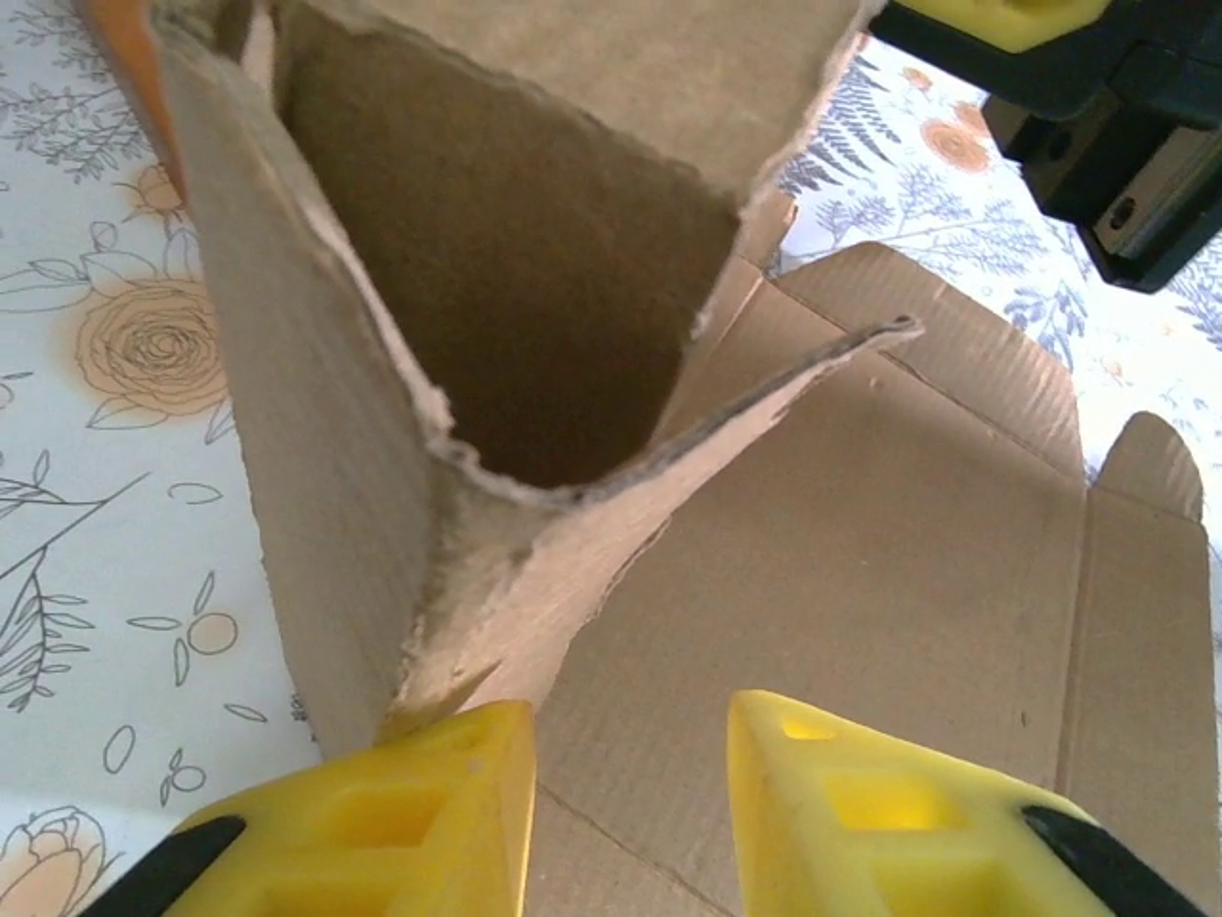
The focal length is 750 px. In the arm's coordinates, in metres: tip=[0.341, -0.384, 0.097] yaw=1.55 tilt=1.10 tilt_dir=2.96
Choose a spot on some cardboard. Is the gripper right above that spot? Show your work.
Cardboard: pixel (905, 564)
Going straight down, the gripper lands at: (523, 832)
Gap right in the image ≈ 0.110 m
Gap up in the image ≈ 0.077 m
Image right, in the arm's axes = (cos(yaw), sin(yaw)) = (cos(1.55), sin(1.55)) = (0.021, 1.000)
Image up, in the arm's axes = (-sin(yaw), cos(yaw)) = (-1.000, 0.021)
Move = gap right × image right + gap up × image up = 0.110 × (0.021, 1.000) + 0.077 × (-1.000, 0.021) = (-0.075, 0.112) m
New position = tip + move = (0.341, -0.384) + (-0.075, 0.112) = (0.266, -0.272) m
Distance to move = √((-0.075)² + 0.112²) = 0.135 m
Lined up (within 0.02 m)? 0.135 ≥ 0.02, so no
